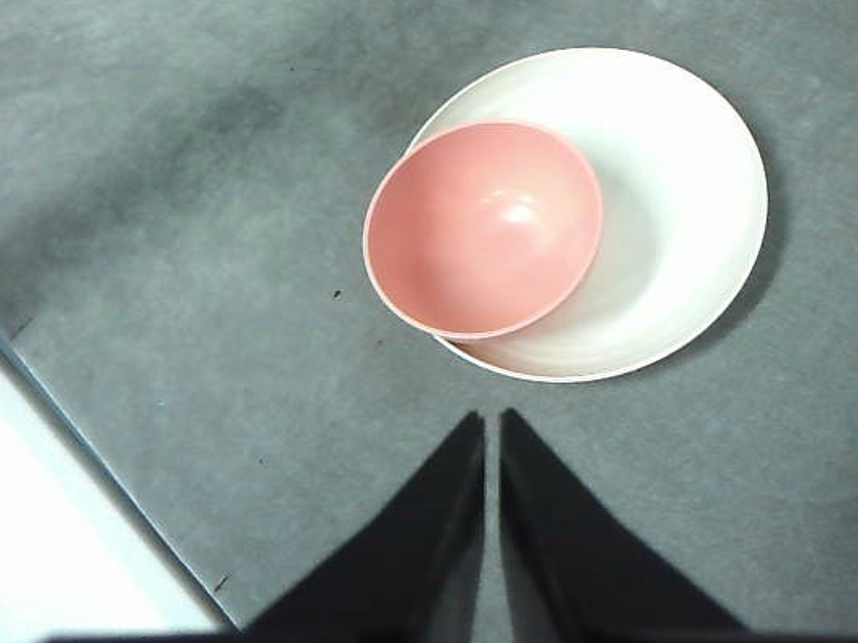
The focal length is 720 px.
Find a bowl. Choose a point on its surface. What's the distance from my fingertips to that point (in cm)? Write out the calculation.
Where the fingertips would meet: pixel (494, 435), depth ≈ 12.3 cm
Bowl: pixel (484, 222), depth ≈ 40.6 cm
Ahead = object depth − fingertip depth = 40.6 − 12.3 = 28.3 cm
Right of the fingertips ≈ -0.3 cm
Down from the fingertips ≈ -5.2 cm
Straight-line distance = √(ahead² + right² + down²) = √(28.3² + (-0.3)² + (-5.2)²) = 28.8 cm
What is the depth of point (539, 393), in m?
0.368
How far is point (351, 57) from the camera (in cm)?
50.1
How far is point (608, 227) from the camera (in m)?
0.398
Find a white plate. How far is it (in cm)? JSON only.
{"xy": [670, 150], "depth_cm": 40.2}
